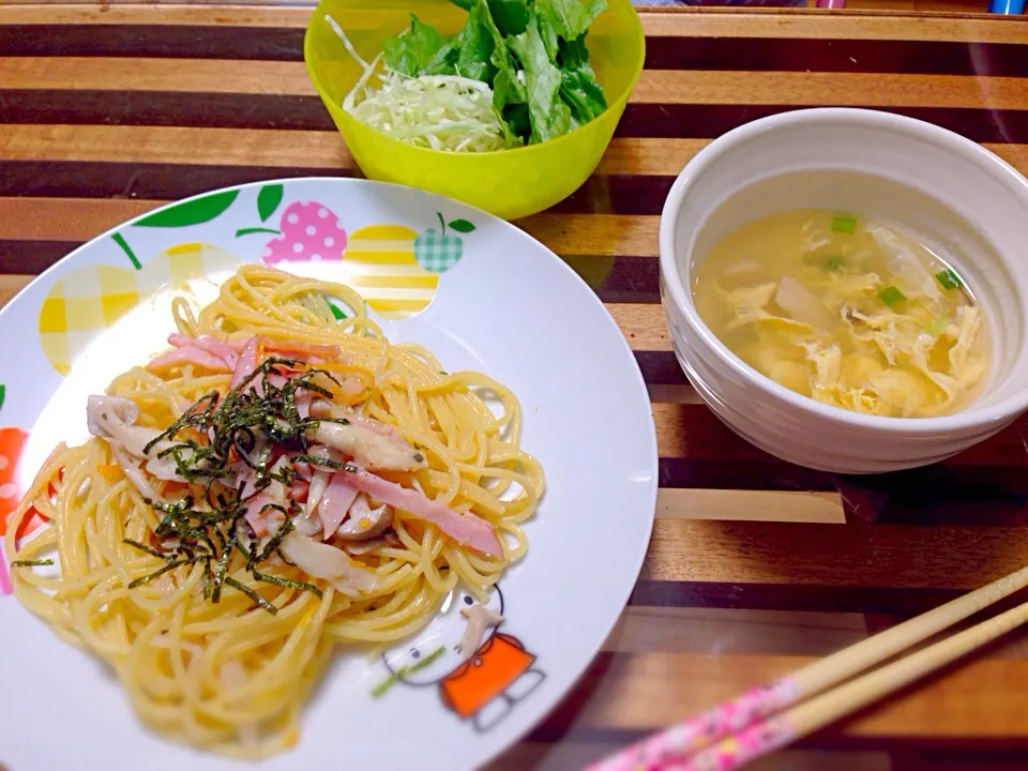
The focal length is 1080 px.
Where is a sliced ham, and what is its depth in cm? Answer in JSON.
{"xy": [429, 512], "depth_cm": 34.6}
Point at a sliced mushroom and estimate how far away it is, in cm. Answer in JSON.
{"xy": [363, 439], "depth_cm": 35.0}
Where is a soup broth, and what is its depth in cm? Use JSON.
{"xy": [846, 314], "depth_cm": 35.5}
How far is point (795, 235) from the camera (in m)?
0.370
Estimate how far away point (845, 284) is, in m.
0.360
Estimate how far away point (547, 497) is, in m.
0.361
